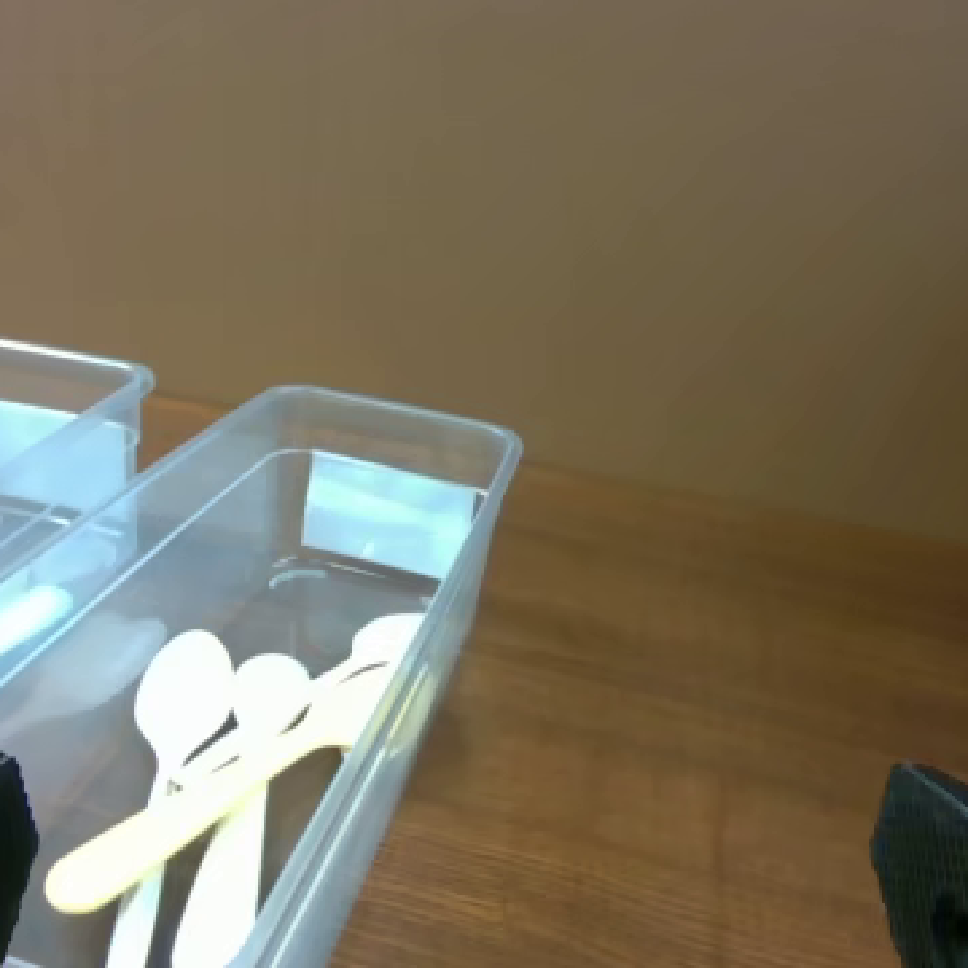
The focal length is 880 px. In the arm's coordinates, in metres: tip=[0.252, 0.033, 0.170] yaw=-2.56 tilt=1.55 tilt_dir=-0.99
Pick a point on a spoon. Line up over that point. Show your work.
Spoon: pixel (92, 875)
Spot straight below the gripper: below the image
Gap right in the image ≈ -0.090 m
Gap up in the image ≈ 0.116 m
Image right, in the arm's axes = (cos(yaw), sin(yaw)) = (cos(-2.56), sin(-2.56)) = (-0.836, -0.549)
Image up, in the arm's axes = (-sin(yaw), cos(yaw)) = (0.549, -0.836)
Move = gap right × image right + gap up × image up = -0.090 × (-0.836, -0.549) + 0.116 × (0.549, -0.836) = (0.139, -0.048) m
Target = tip + move = (0.252, 0.033) + (0.139, -0.048) = (0.391, -0.015) m
Length of the move = √(0.139² + (-0.048)²) = 0.147 m
Lined up already (within 0.02 m)? 0.147 ≥ 0.02, so no
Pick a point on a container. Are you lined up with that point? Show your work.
Container: pixel (307, 522)
Spot straight below the gripper: below the image
Gap right in the image ≈ -0.059 m
Gap up in the image ≈ 0.334 m
Image right, in the arm's axes = (cos(yaw), sin(yaw)) = (cos(-2.56), sin(-2.56)) = (-0.836, -0.549)
Image up, in the arm's axes = (-sin(yaw), cos(yaw)) = (0.549, -0.836)
Move = gap right × image right + gap up × image up = -0.059 × (-0.836, -0.549) + 0.334 × (0.549, -0.836) = (0.233, -0.247) m
Target = tip + move = (0.252, 0.033) + (0.233, -0.247) = (0.485, -0.214) m
Length of the move = √(0.233² + (-0.247)²) = 0.340 m
Lined up (within 0.02 m)? 0.340 ≥ 0.02, so no
